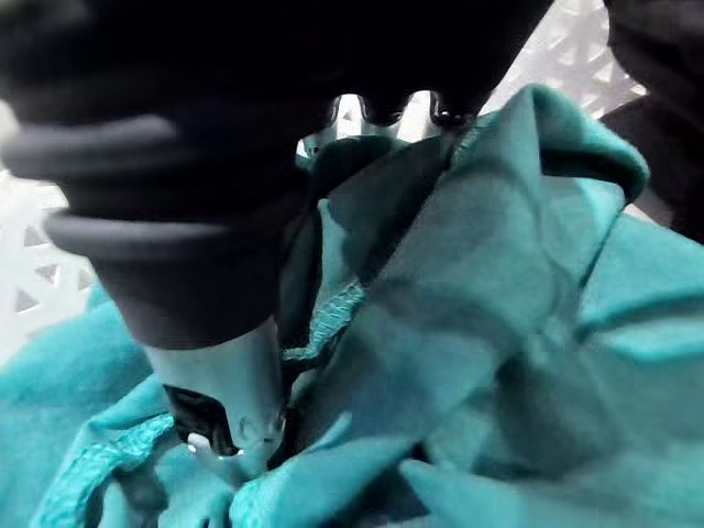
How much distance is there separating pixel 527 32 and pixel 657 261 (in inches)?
2.93

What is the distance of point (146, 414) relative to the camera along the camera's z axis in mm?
89

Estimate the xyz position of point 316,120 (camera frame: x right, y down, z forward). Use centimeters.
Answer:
(-0.4, -2.6, 5.6)

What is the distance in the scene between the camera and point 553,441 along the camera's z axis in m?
0.082

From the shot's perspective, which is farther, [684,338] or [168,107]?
[684,338]

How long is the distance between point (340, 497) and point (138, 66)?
81mm

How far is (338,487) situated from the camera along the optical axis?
70 mm

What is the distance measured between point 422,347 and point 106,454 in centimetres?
8.4

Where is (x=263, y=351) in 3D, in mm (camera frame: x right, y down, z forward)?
(-16, 15, 67)

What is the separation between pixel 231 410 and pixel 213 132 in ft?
0.170

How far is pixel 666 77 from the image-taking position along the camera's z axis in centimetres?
14.4

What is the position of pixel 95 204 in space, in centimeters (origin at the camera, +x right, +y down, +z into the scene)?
(-3.6, -1.0, 4.8)

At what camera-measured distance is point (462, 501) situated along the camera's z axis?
7.2cm

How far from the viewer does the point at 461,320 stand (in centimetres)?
7.9

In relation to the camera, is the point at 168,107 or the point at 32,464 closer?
the point at 168,107

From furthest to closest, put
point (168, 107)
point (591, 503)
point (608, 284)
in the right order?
point (608, 284) → point (591, 503) → point (168, 107)

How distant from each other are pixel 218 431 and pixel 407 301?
5.1cm

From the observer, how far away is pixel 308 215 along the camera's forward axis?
10.0cm

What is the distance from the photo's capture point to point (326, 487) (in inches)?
2.75

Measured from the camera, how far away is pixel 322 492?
70mm

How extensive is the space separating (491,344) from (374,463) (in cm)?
3.8

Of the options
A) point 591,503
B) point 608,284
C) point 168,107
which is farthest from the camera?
point 608,284
